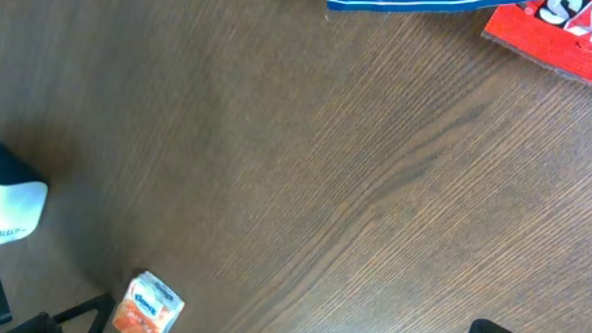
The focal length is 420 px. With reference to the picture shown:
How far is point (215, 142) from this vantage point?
346 millimetres

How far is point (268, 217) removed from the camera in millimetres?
345

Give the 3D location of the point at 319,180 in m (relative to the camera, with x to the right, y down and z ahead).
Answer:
(0.017, 0.011, 0.321)

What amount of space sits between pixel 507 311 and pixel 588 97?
148 millimetres

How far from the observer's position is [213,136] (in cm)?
34.4

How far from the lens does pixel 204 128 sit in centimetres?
34.6

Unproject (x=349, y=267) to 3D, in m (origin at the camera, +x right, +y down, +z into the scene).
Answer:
(0.041, 0.080, 0.331)

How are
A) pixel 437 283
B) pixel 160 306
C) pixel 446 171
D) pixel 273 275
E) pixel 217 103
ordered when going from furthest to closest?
pixel 160 306 → pixel 273 275 → pixel 217 103 → pixel 437 283 → pixel 446 171

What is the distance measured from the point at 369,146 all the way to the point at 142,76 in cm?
20.1

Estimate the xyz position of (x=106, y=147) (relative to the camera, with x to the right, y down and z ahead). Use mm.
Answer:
(-183, -18, 392)

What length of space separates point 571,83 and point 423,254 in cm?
13.9

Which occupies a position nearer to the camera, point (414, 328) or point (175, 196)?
point (414, 328)

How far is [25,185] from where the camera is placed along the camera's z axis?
409 millimetres

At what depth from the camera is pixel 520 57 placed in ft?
0.839

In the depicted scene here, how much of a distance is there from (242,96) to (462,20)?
0.158 meters

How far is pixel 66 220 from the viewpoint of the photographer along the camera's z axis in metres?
0.442

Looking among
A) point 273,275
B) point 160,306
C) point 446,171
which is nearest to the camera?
point 446,171

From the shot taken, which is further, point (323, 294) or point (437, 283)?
point (323, 294)

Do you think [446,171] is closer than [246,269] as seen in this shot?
Yes

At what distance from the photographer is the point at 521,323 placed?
0.966 ft

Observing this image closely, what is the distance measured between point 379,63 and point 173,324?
326mm

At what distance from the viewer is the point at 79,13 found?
1.190 feet

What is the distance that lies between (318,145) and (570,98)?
0.154 meters
